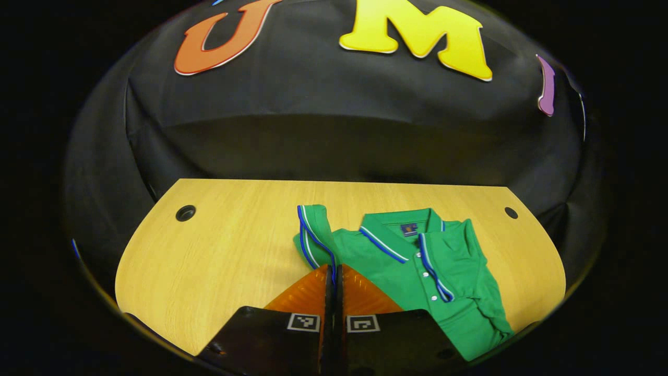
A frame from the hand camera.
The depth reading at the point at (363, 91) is 23.4 cm.
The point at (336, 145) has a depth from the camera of 30.4 cm.
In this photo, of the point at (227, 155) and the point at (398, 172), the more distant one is the point at (398, 172).
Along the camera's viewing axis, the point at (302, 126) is 27.2 cm out.
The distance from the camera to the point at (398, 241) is 22.2 cm.
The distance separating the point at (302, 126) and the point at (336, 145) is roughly 7.6 cm.
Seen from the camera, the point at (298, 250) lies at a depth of 23.5 cm.
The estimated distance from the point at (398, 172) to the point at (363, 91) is 21.6 cm.
